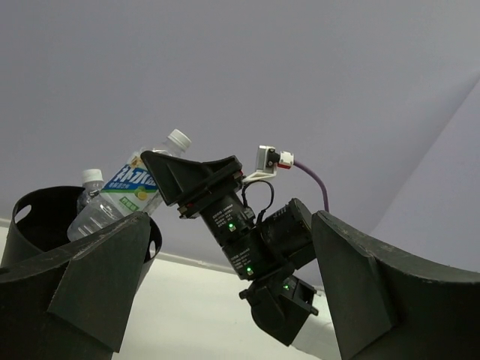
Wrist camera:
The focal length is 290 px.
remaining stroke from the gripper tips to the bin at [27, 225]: 5 in
